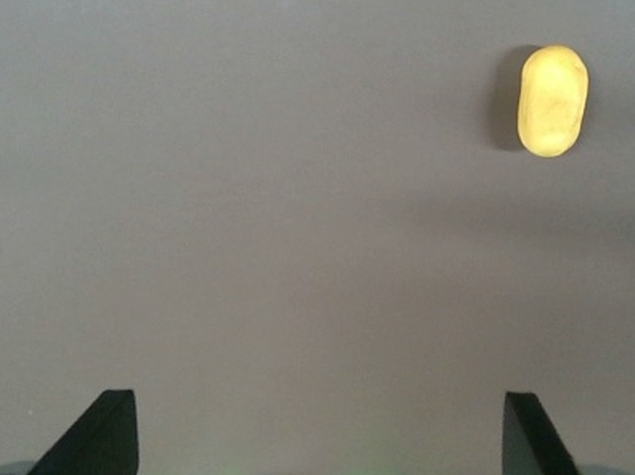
1. In which direction and by how much should the end effector translate sideways to align with the yellow potato? Roughly is fine.
right 0.16 meters
2. wrist camera vertical offset from the gripper's centerline to the yellow potato
Roughly is fine.
up 0.11 meters
3. How far forward along the approach axis does the yellow potato sit relative to the gripper's fingertips? Roughly is fine.
roughly 0.35 meters
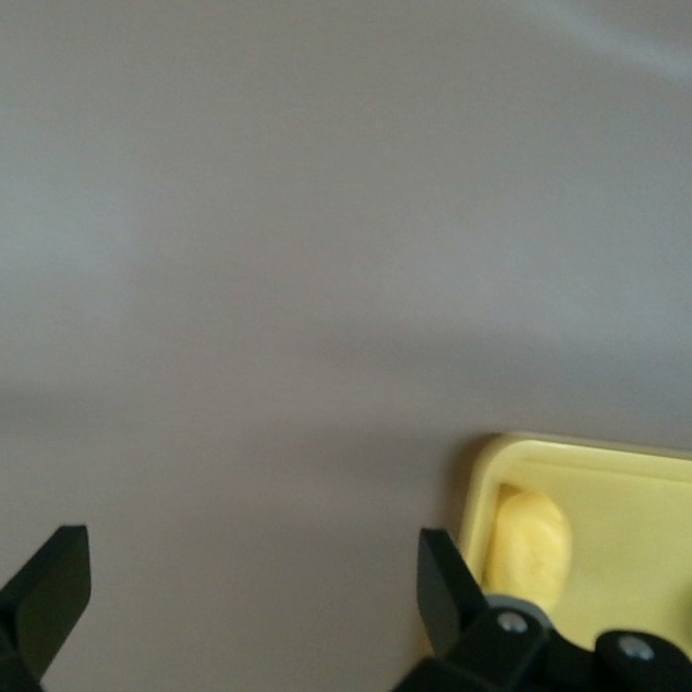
4. In which direction and by how much should the end effector translate sideways to align with the yellow potato? Roughly is fine.
right 0.19 meters
5. wrist camera vertical offset from the gripper's centerline to the yellow potato
Roughly is fine.
down 0.13 meters
6. How far forward along the approach axis does the yellow potato sit relative to the gripper's fingertips? Roughly is fine.
roughly 0.25 meters
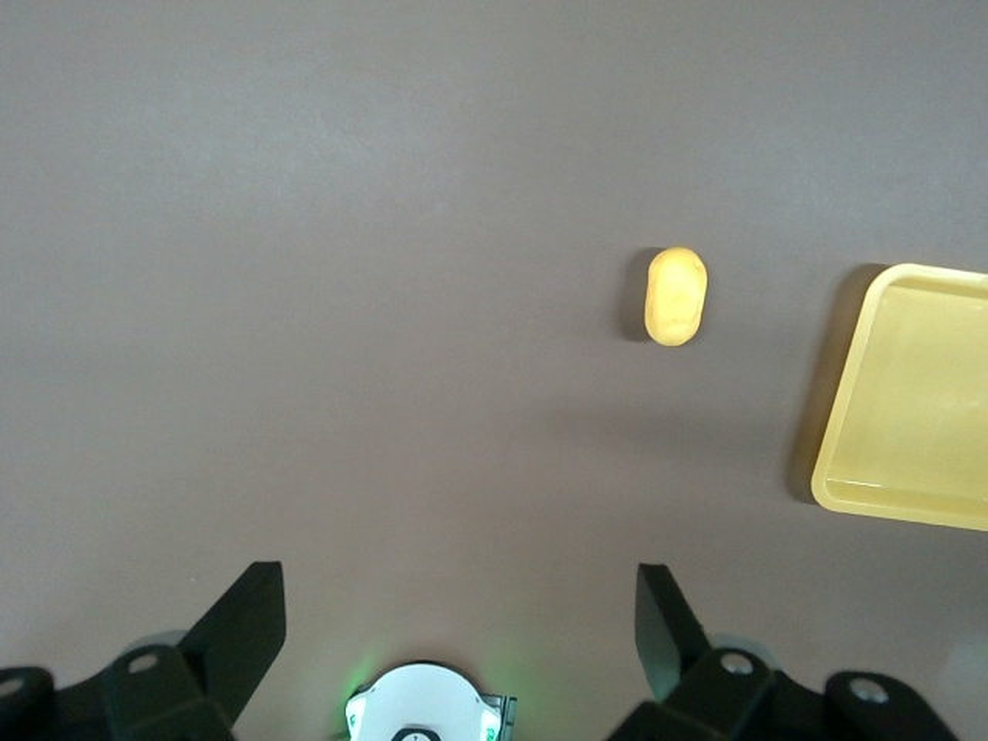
7. In which direction and by how much should the end effector translate sideways to align with the yellow potato? Roughly is fine.
right 0.17 meters
8. wrist camera vertical offset from the gripper's centerline to the yellow potato
Roughly is fine.
up 0.12 meters
9. How far forward along the approach axis does the yellow potato sit relative to the gripper's fingertips? Roughly is fine.
roughly 0.39 meters
